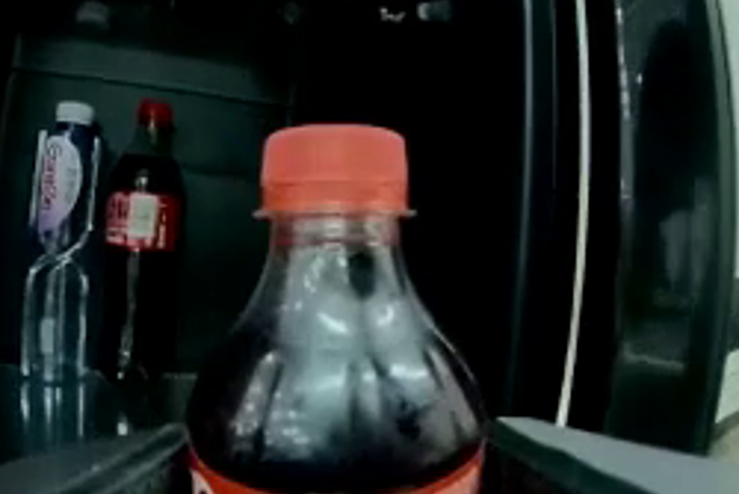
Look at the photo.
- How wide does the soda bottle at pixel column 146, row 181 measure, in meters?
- Roughly 0.06 meters.
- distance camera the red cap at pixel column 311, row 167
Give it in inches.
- About 3 inches.
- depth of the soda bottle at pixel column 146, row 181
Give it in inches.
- Looks like 14 inches.
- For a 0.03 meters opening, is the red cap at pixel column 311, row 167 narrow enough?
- Yes.
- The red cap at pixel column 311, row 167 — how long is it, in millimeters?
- Roughly 27 millimeters.
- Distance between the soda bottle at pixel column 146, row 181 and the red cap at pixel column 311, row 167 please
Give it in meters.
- Somewhere around 0.32 meters.
